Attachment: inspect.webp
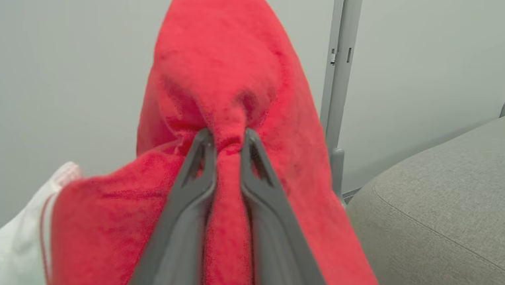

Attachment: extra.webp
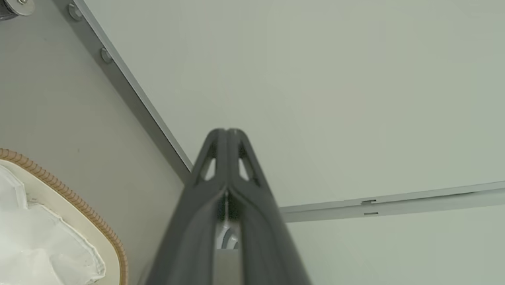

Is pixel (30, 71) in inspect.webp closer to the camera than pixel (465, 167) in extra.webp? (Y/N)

Y

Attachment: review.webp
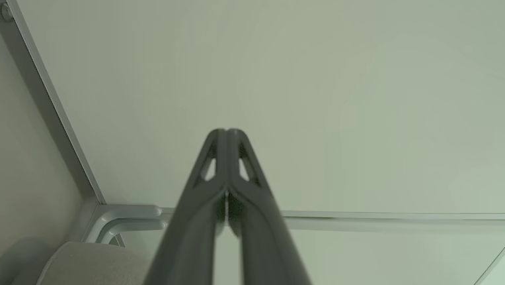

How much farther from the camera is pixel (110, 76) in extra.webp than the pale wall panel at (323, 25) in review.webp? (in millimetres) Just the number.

156

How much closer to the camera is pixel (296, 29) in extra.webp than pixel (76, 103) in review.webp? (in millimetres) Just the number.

93

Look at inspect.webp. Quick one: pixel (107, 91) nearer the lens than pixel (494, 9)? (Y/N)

Y

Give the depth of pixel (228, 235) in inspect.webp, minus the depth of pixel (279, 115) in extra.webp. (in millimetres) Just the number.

-622

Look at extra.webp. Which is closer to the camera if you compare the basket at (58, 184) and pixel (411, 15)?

basket at (58, 184)

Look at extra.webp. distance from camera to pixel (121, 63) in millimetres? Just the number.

640

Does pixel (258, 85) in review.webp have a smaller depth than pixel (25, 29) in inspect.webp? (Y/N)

N

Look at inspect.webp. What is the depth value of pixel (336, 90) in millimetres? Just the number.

788

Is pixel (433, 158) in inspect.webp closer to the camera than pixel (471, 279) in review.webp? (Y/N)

Y

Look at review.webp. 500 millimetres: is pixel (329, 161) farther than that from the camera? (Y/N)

Y

